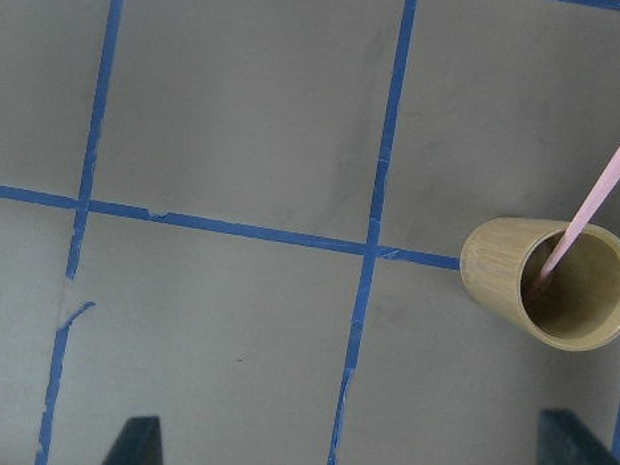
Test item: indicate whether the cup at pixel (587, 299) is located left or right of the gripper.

right

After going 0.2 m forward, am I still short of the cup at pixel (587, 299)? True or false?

True.

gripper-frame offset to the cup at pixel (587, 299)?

0.191 m right, then 0.039 m down, then 0.280 m forward.

